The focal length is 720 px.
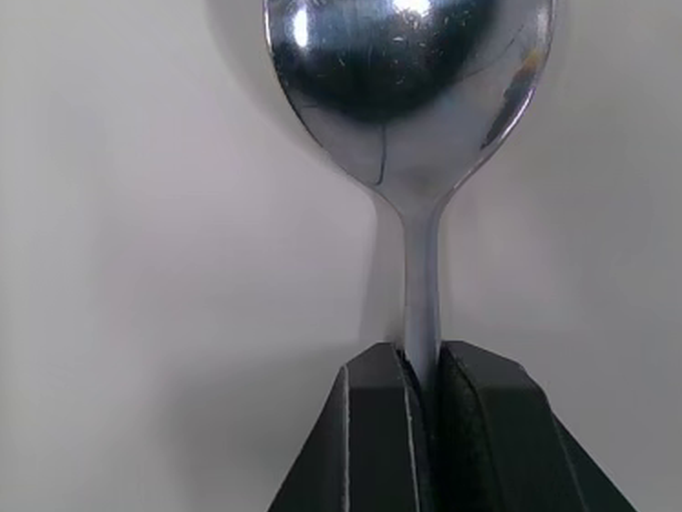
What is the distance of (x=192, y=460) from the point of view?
102 mm

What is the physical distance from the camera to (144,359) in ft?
0.352

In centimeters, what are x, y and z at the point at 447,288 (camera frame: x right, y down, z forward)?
(1.6, 0.5, 10.8)

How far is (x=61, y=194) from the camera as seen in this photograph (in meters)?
0.117

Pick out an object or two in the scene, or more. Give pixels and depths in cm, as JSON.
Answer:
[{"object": "metal spoon", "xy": [409, 19], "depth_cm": 10.2}]

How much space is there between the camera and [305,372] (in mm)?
105

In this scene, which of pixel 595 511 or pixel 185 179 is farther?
pixel 185 179

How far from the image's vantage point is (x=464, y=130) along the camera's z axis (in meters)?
0.102

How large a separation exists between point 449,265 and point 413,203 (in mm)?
13

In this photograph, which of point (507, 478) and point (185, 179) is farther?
point (185, 179)

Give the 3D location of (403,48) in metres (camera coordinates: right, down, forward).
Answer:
(0.009, -0.028, 0.102)

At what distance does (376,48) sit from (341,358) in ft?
0.143

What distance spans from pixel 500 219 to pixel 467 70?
2.3cm

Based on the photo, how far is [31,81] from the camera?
0.407 ft

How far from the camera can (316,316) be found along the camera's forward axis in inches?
4.23

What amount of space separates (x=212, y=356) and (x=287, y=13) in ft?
0.163

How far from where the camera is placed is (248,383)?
10.5 cm

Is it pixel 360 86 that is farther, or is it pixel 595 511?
pixel 360 86
